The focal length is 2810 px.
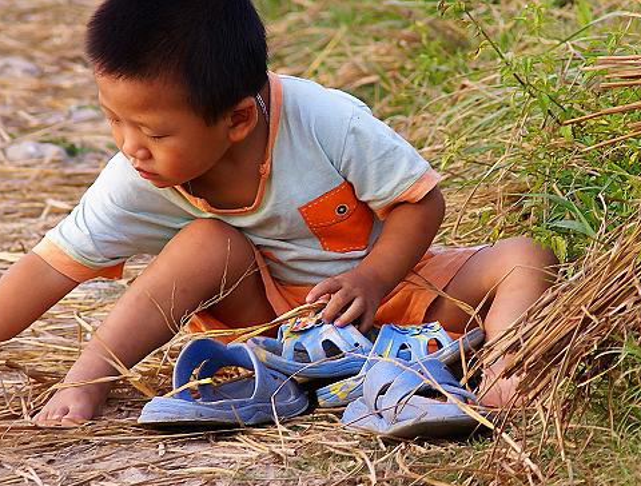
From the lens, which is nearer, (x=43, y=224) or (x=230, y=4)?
(x=230, y=4)

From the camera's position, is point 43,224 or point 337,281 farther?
point 43,224

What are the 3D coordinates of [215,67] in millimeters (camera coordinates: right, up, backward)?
(-203, 339, -5425)

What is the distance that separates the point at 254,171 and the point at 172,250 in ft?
0.77

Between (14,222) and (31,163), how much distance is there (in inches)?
43.6

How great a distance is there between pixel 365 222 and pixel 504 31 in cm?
198

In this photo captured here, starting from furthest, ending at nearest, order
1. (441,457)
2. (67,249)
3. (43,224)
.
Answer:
(43,224) → (67,249) → (441,457)

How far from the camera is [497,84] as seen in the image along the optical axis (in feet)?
24.0

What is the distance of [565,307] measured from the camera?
17.1 feet

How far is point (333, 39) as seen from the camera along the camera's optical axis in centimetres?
981

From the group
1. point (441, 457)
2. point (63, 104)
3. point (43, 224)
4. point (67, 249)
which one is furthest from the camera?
point (63, 104)

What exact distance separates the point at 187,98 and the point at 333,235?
2.31 feet

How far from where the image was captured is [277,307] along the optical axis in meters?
6.03

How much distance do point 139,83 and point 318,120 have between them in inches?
25.5

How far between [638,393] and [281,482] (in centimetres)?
66

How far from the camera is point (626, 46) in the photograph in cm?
629

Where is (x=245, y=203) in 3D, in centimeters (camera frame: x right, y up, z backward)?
(-16, 8, -590)

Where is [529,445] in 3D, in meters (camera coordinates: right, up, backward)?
(0.37, -0.36, -4.93)

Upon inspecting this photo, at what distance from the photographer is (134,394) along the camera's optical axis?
236 inches

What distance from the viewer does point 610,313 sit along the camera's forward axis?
505 centimetres

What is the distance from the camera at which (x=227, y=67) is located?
17.9ft

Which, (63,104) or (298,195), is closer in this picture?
(298,195)

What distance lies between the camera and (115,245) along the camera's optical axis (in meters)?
5.99
